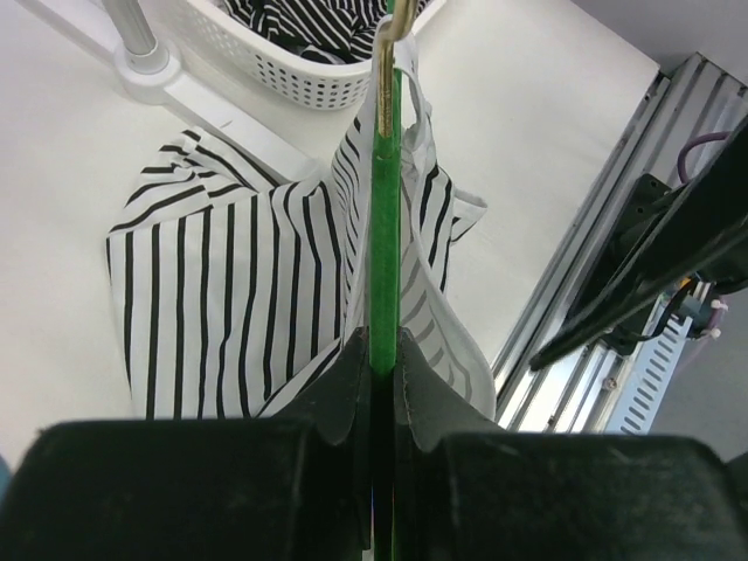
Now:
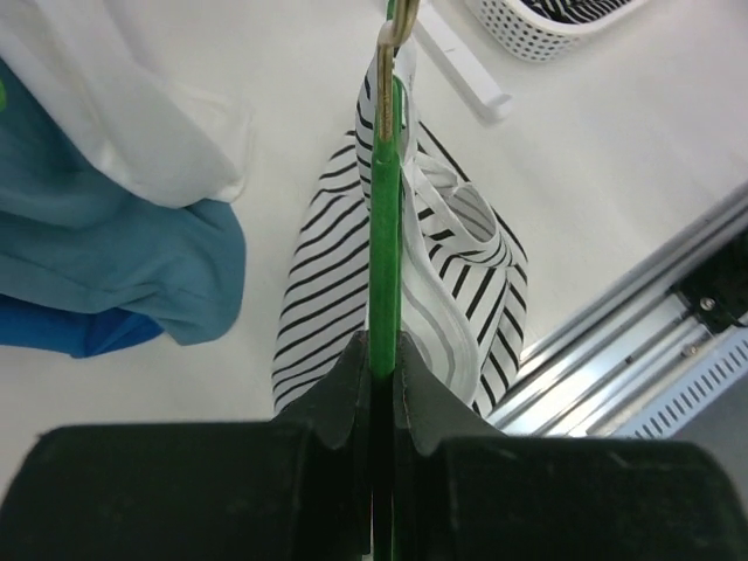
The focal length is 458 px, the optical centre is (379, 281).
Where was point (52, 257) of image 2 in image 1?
out of view
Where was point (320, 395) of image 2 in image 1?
on the gripper
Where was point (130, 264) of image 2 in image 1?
out of view
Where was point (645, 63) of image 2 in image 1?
[458, 78]
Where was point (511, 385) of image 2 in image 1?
hidden
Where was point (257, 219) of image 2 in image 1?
[27, 431]
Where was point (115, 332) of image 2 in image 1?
out of view
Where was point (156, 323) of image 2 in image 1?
out of view
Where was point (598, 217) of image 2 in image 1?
[467, 268]
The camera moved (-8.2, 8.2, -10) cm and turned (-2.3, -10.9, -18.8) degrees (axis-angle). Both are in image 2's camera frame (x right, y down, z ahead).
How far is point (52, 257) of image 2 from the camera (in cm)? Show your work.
Same point in image 1: out of view, so can't triangulate
Depth: about 32.6 cm
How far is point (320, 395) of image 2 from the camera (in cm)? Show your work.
Same point in image 1: it moves with the camera, so can't triangulate
Depth: about 9.0 cm
